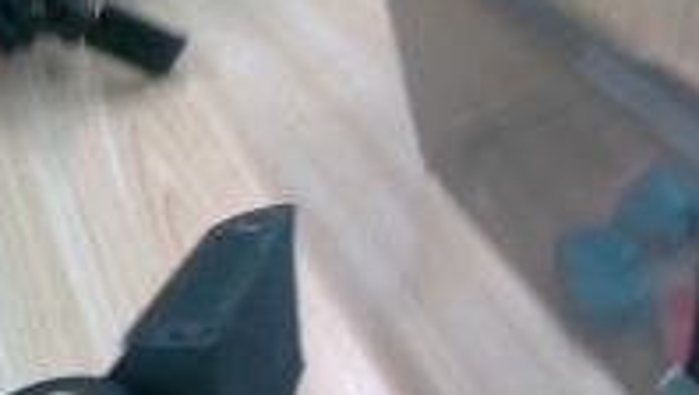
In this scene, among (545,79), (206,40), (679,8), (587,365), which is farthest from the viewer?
(206,40)

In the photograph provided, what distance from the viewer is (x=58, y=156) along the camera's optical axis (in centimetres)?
34.5

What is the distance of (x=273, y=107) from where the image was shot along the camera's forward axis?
34.7 centimetres

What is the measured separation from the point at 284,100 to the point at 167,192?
2.65 inches

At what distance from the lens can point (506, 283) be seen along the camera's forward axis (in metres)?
0.264

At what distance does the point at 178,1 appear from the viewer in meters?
0.418

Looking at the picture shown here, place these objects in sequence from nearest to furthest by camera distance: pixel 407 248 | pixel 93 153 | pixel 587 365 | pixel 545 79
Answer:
pixel 545 79 < pixel 587 365 < pixel 407 248 < pixel 93 153

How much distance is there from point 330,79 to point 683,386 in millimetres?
214

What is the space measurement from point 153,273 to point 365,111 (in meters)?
0.112

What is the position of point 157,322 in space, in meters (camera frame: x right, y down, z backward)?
(-0.018, 0.012, -0.077)

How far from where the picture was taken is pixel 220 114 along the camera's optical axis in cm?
34.9

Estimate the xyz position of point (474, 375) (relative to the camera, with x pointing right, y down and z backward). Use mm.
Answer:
(40, 57, -242)

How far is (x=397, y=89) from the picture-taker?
1.129 feet

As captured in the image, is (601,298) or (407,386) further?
(407,386)

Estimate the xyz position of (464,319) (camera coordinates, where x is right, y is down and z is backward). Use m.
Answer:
(0.039, 0.041, -0.257)

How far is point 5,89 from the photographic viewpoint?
384mm

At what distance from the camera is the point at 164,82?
371mm

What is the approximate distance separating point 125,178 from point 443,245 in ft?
0.453

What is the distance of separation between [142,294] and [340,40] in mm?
158

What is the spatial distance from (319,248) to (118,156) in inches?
4.22

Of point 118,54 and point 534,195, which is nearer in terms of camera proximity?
point 534,195

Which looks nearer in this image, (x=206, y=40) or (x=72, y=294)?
(x=72, y=294)

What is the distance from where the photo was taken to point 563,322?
9.66 inches
